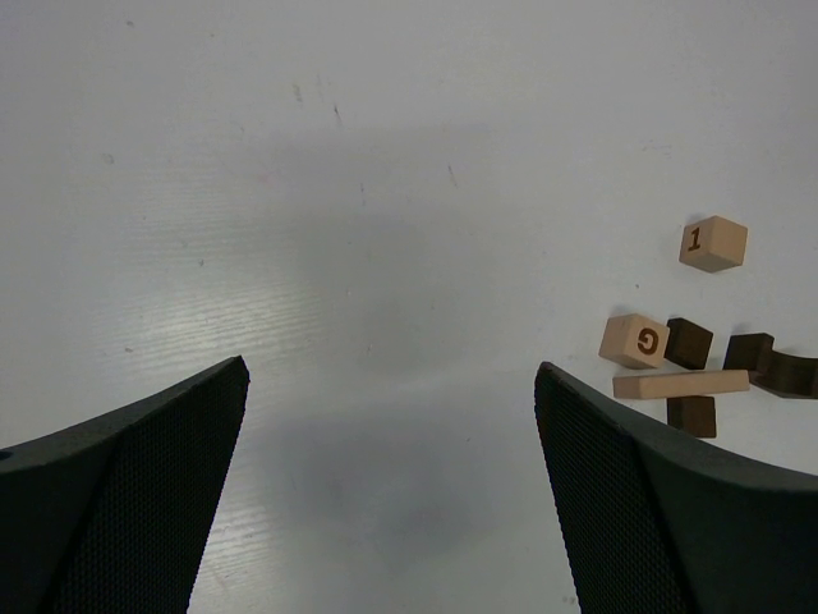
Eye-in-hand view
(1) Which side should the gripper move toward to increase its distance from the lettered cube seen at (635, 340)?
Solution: left
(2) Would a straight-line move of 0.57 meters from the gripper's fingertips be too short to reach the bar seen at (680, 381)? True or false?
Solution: false
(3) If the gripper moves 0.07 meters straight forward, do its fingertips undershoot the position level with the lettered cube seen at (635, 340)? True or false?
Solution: true
